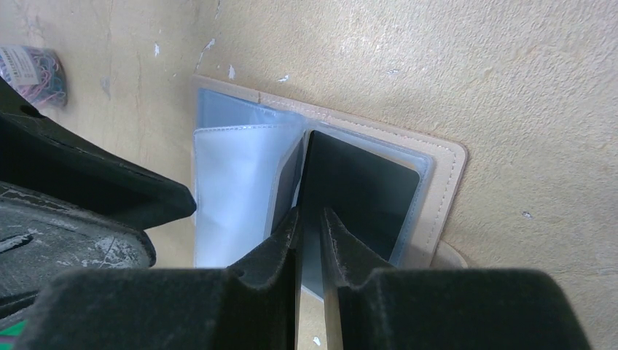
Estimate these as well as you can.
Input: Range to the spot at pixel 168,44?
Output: Around 19.6 cm.
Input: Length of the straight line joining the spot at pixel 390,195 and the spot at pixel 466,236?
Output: Around 3.3 cm.
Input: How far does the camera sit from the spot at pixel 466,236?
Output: Around 12.4 cm.
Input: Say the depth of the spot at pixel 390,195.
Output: Around 13.4 cm.
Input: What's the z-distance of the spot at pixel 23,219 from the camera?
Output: Around 9.4 cm.
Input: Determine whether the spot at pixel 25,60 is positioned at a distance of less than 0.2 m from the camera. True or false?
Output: False.
